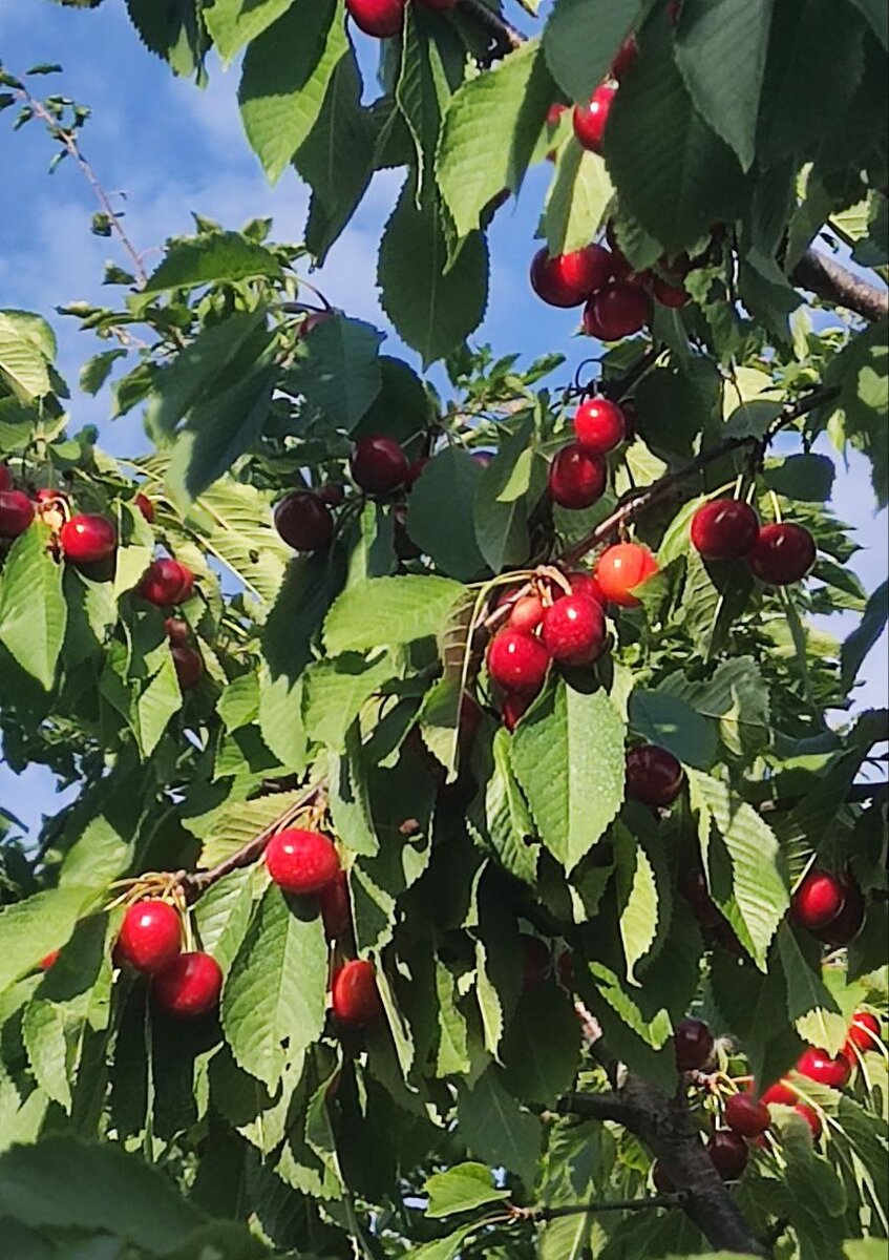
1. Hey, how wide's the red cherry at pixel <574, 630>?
0.8 inches
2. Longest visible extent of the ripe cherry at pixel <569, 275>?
1.0 inches
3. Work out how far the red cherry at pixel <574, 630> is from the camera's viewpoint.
27.6 inches
